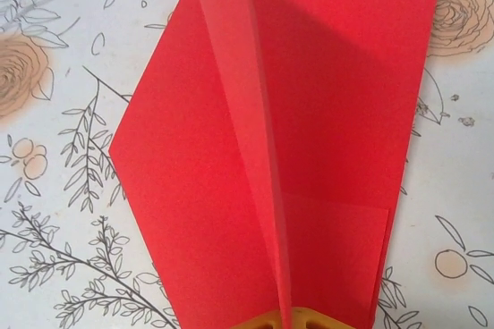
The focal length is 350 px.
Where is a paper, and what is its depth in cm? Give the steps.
Pixel: (281, 117)
Opposite edges: (120, 126), (400, 180)
Apparent size = sqrt((400 - 120)**2 + (180 - 126)**2) = 285 px
Actual size ~ 9.7 cm
Distance from the camera = focal length * actual size / apparent size = 350 * 9.7 / 285 = 11.9 cm
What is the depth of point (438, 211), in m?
0.102
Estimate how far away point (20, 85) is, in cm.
13.9
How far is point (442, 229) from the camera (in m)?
0.100
